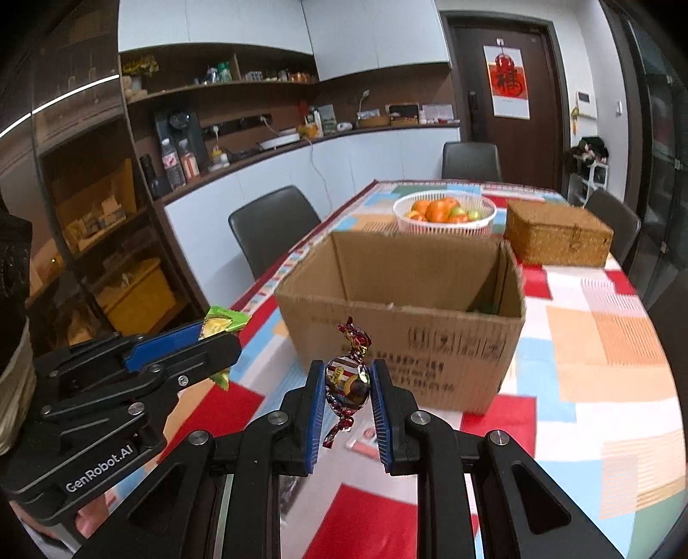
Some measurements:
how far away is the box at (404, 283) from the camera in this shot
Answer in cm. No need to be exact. 36 centimeters
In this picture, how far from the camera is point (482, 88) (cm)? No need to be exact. 147 centimeters
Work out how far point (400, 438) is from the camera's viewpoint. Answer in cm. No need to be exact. 7 centimeters
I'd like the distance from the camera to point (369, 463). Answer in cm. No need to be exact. 24 centimeters
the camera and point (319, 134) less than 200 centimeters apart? yes
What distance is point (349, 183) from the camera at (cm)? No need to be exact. 194 centimeters
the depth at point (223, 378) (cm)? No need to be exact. 12 centimeters
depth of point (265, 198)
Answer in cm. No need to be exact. 91 centimeters
